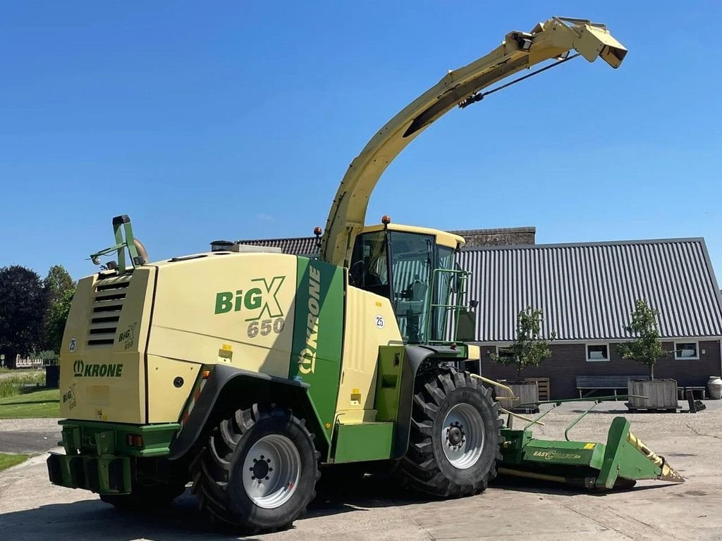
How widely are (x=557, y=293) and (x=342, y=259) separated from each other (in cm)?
2237

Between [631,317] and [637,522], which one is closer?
[637,522]

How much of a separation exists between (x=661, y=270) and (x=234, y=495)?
26.7 metres

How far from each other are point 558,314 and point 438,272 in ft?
66.8

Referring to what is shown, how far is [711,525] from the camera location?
7223mm

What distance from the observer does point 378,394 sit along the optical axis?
887 centimetres

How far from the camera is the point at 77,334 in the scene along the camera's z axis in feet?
25.0

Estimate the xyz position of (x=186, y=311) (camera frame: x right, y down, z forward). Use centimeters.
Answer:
(-165, 39, 705)

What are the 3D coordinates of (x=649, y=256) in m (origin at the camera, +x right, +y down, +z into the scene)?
(11.91, -0.60, 30.77)

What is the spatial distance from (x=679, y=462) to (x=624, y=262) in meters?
20.1

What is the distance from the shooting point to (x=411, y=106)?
29.4 ft

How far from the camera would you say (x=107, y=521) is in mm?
8047

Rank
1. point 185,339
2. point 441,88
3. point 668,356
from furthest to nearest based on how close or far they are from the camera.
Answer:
point 668,356 → point 441,88 → point 185,339

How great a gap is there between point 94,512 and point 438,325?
477 cm

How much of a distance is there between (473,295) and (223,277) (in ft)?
81.3

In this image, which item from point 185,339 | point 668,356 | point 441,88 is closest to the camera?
point 185,339

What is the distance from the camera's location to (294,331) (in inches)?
309

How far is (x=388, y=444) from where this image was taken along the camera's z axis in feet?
28.0

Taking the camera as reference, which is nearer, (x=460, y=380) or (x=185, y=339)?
(x=185, y=339)

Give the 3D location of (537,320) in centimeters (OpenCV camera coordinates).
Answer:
(588, 168, 2483)

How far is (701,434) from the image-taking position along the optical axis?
15.6 m

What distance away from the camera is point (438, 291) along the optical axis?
9922mm

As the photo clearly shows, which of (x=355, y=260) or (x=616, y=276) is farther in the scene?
(x=616, y=276)
